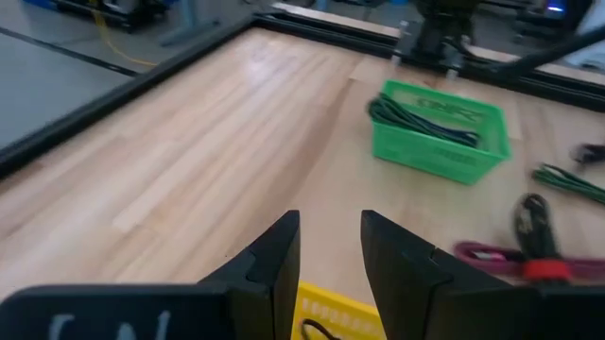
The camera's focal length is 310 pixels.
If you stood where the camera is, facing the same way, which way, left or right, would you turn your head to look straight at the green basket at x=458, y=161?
right
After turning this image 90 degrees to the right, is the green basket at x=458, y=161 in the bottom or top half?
bottom
